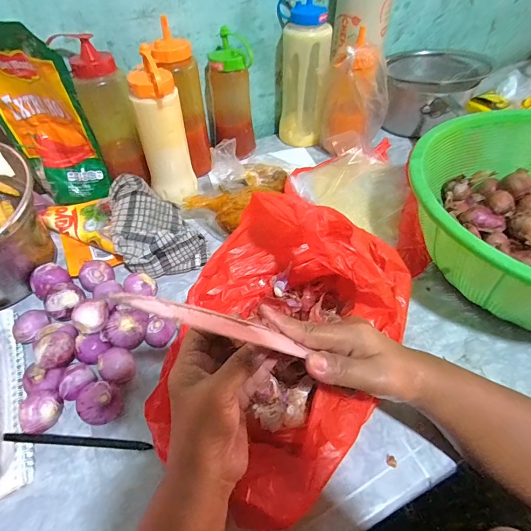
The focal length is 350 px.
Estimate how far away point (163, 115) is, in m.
0.484
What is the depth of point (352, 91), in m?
0.583
